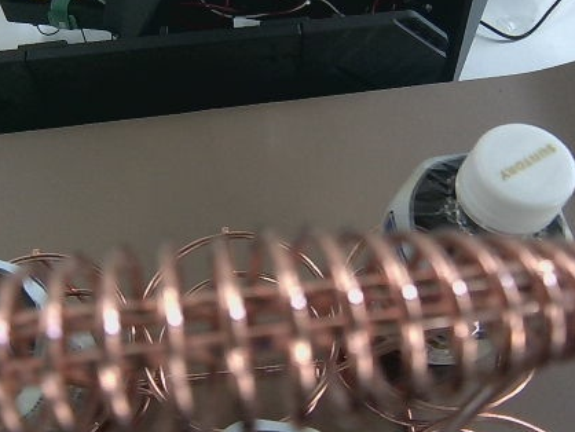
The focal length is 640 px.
narrower than 5 cm, the cap at column 517, row 175?
Yep
What's the camera's distance to the cap at column 517, row 175 (cm)? A rough figure will do.
Looks like 19 cm.
